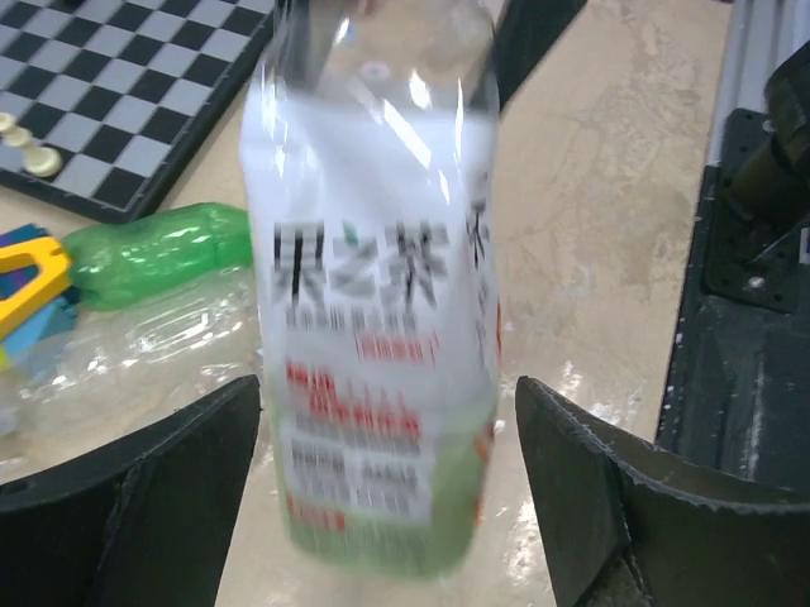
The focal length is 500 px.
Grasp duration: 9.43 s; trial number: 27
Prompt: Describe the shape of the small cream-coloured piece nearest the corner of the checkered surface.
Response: It is small and rounded.

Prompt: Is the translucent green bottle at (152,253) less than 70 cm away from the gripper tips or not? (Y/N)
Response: Y

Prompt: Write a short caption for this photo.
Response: A blurry bottle with a white label is held up in front of a tabletop with other items on it.

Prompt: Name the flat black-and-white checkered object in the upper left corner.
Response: a chessboard

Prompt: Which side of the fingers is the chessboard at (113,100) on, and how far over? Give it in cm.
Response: 26 cm left

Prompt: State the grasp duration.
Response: 9.43 s

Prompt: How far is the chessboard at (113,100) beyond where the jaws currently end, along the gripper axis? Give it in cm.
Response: 35 cm

